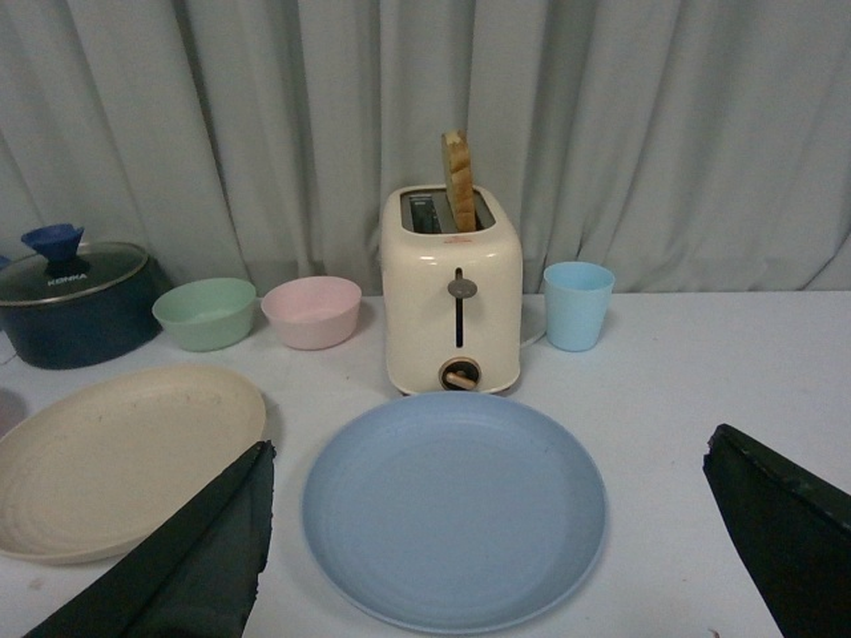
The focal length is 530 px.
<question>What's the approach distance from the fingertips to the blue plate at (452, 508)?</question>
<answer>207 mm.</answer>
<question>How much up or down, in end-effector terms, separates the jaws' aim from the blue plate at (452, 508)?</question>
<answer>Down 257 mm.</answer>
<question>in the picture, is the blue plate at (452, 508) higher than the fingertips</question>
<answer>No.</answer>
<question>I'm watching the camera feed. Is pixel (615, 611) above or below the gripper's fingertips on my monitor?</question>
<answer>Below.</answer>
